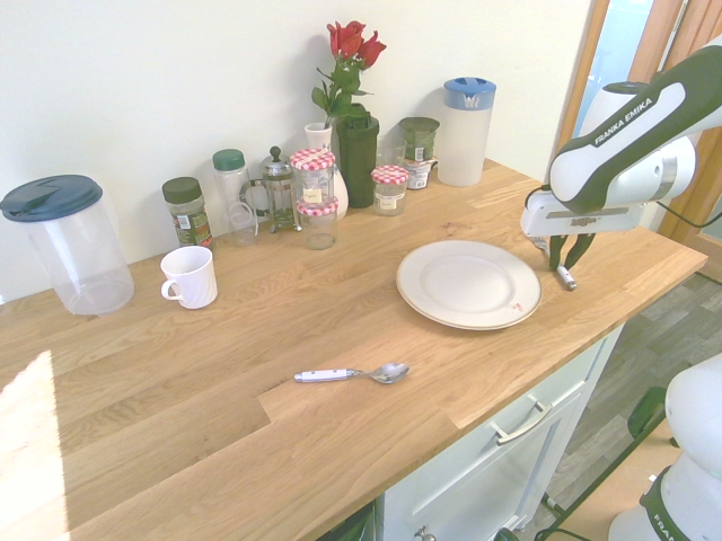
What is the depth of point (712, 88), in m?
0.396
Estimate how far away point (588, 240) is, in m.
0.783
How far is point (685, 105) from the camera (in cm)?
41.9
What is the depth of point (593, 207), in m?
0.561
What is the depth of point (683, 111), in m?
0.421
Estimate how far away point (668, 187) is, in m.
0.561
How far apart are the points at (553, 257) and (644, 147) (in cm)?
36.7
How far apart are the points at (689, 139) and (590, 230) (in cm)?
22.4
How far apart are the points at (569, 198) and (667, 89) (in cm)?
16.6
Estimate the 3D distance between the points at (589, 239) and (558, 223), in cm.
8.2
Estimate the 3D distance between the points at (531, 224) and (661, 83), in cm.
32.6
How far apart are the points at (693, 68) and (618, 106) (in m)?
0.189
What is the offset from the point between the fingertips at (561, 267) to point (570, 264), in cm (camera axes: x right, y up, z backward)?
1.3, 0.6, 1.0
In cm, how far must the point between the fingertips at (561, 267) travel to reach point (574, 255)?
3.9
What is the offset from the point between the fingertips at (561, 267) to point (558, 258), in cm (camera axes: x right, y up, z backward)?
-1.8, 1.6, 3.1
